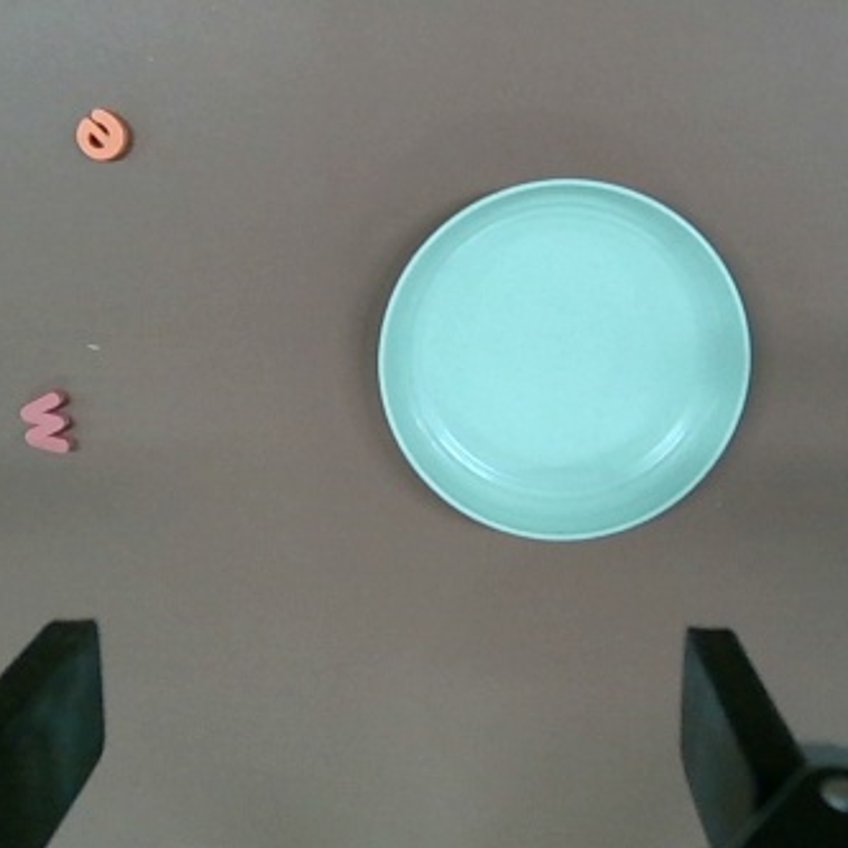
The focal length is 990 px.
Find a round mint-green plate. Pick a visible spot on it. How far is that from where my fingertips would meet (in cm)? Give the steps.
Where the fingertips would meet: pixel (401, 650), depth ≈ 16.4 cm
Round mint-green plate: pixel (565, 335), depth ≈ 54.6 cm
Forward = object depth − fingertip depth = 54.6 − 16.4 = 38.2 cm
Right of the fingertips ≈ 6.6 cm
Down from the fingertips ≈ -3.5 cm
Distance = √(forward² + right² + down²) = √(38.2² + 6.6² + (-3.5)²) = 38.9 cm
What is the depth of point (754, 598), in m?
0.576
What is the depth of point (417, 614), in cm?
58.1
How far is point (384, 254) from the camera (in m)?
0.544
